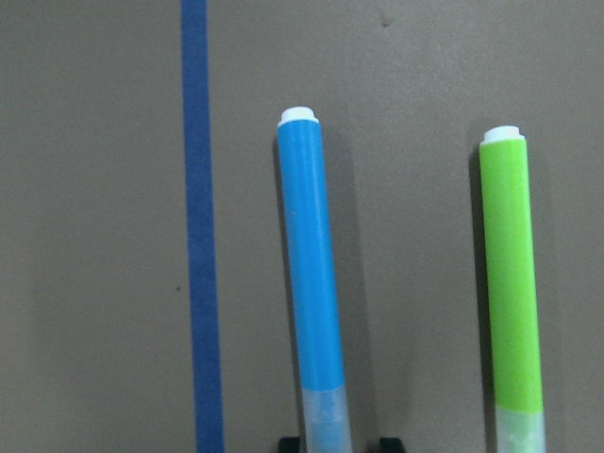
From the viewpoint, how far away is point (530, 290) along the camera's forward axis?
0.486ft

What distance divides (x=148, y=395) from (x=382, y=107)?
0.451 feet

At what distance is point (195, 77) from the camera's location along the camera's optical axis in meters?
0.17

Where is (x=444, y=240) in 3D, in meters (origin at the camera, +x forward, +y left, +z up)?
(0.162, -0.053, -0.006)

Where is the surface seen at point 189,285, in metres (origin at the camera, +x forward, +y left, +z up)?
(0.161, 0.042, -0.022)

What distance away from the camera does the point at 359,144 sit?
6.49 inches

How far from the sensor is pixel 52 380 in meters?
0.16

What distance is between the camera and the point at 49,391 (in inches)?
6.20

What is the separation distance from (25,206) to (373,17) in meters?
0.15

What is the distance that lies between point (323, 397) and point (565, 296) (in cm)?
9.7

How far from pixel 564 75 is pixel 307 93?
99 millimetres

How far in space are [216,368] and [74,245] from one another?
2.75 inches

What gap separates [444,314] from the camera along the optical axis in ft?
0.52

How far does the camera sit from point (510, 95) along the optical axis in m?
0.17

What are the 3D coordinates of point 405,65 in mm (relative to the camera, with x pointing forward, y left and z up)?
(167, -40, 61)

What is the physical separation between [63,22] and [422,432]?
20.6 centimetres

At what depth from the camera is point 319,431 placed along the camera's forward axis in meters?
0.15

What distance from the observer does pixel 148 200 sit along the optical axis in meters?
0.16
